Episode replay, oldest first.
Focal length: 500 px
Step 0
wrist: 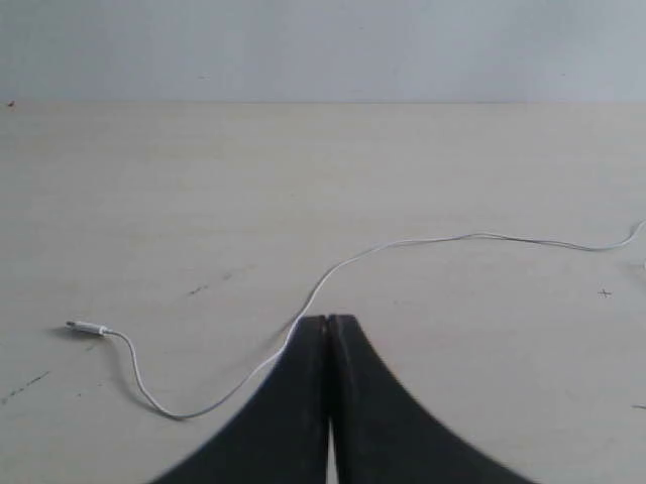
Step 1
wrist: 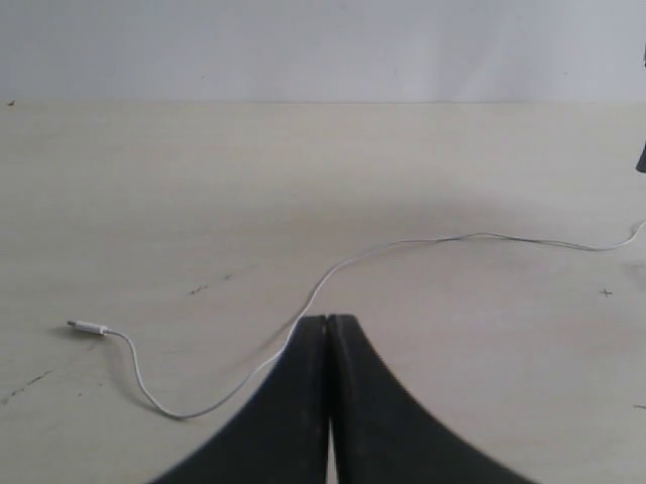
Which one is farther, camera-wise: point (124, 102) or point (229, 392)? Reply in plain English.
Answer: Point (124, 102) is the more distant one.
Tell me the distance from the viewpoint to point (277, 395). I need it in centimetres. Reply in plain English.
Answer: 8.1 centimetres or so.
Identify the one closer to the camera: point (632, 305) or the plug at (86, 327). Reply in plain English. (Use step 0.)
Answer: The nearer one is the plug at (86, 327).
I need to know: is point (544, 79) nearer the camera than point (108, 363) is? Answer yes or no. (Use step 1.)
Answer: no
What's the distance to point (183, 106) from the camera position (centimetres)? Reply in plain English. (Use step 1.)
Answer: The depth is 64.5 centimetres.
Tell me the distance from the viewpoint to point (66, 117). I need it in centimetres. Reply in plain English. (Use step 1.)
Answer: About 59.6 centimetres from the camera.
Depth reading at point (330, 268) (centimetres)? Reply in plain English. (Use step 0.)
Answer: Somewhere near 40.5 centimetres.
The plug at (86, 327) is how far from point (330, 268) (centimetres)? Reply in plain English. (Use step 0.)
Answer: Best guess: 18.2 centimetres.
